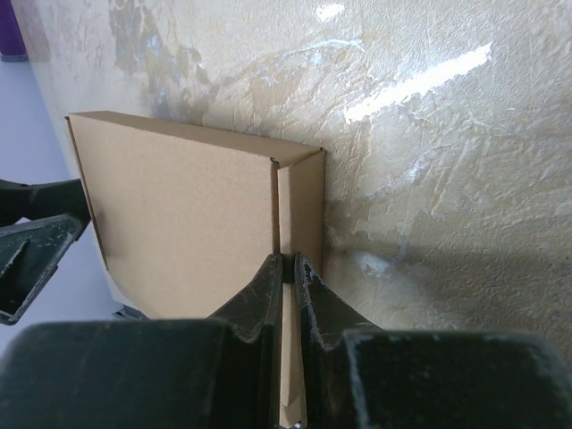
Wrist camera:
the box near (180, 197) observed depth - 180 millimeters
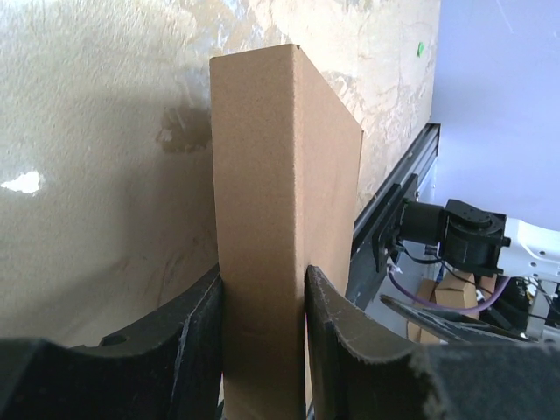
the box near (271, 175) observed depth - 109 millimeters
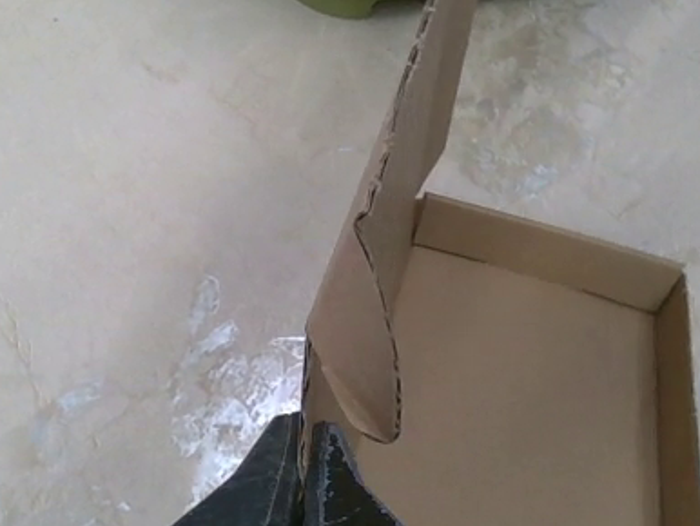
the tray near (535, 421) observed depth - 316 millimeters
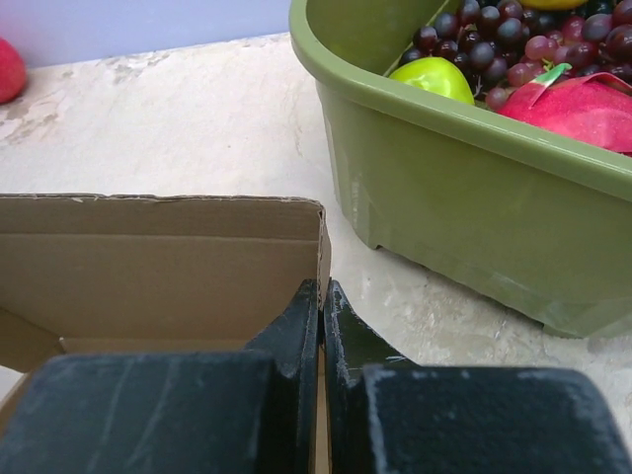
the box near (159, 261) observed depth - 176 millimeters
